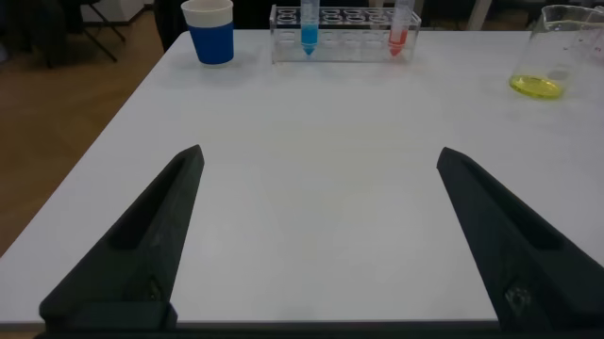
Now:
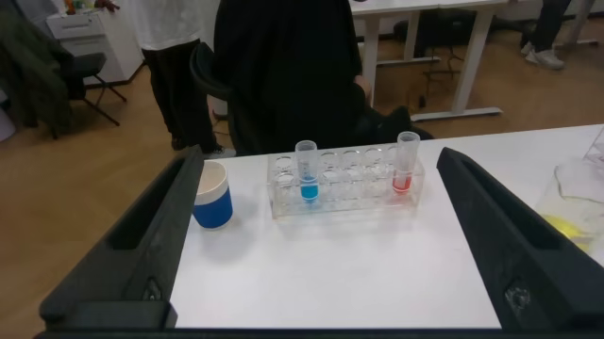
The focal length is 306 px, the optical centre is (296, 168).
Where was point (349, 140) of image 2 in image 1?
hidden
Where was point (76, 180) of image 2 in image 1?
[71, 105]
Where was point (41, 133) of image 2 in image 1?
[34, 61]
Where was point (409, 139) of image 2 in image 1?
out of view
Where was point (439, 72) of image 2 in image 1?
hidden
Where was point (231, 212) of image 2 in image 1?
[232, 54]
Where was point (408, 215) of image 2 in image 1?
[401, 68]
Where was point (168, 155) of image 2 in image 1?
hidden
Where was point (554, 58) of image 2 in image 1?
hidden
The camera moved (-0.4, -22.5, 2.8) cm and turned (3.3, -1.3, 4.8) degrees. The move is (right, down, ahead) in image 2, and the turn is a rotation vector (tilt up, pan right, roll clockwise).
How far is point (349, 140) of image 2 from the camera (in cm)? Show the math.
Same point in image 1: hidden, so can't triangulate
Depth by eye ≈ 79.0 cm
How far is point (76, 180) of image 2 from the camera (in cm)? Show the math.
Same point in image 1: (71, 105)
Lens distortion: small
Without the rotation = (71, 105) rotated by (-3.3, 1.3, -4.8) degrees = (80, 142)
Disparity in y = 142 − 180 = -38 px
Pixels from centre = 142 − 168 = -26 px
Depth = (focal length × move down − pixels from centre × move ahead) ÷ disparity = (306 × (-22.5) − (-26) × 2.8) ÷ (-38) = (-6885 − (-72.8)) ÷ (-38) = -6812.2 ÷ (-38) = 179.3 cm
